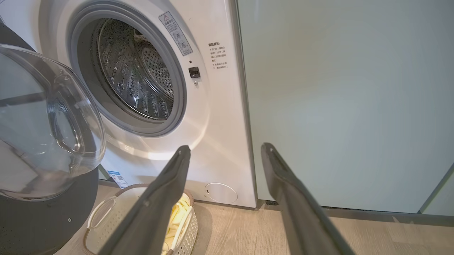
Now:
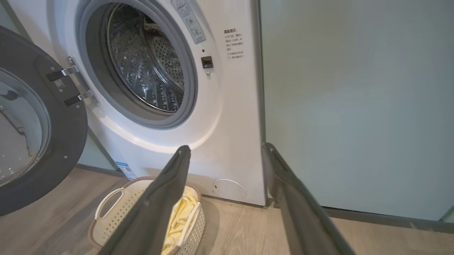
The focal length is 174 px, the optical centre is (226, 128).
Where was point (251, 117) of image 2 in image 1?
[238, 122]
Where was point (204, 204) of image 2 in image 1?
[196, 209]
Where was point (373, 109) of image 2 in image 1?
[347, 112]
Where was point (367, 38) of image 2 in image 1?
[335, 48]
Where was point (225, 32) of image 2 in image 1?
[209, 45]
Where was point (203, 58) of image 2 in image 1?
[190, 69]
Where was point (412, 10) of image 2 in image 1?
[373, 23]
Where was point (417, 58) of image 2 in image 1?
[381, 65]
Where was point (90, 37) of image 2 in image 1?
[81, 49]
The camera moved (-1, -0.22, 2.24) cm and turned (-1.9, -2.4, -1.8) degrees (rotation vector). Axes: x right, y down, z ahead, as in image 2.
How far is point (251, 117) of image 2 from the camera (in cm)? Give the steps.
Same point in image 1: (238, 122)
Lens distortion: small
Without the rotation = (238, 122) rotated by (1.9, 2.4, 1.8) degrees = (246, 117)
Shift in x = 246 - 251 = -5 px, too small to triangulate
Depth ≈ 36.1 cm
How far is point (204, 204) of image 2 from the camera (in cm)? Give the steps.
Same point in image 1: (196, 209)
Lens distortion: small
Without the rotation = (196, 209) rotated by (1.9, 2.4, 1.8) degrees = (201, 201)
Shift in x = 201 - 204 = -3 px, too small to triangulate
Depth ≈ 61.7 cm
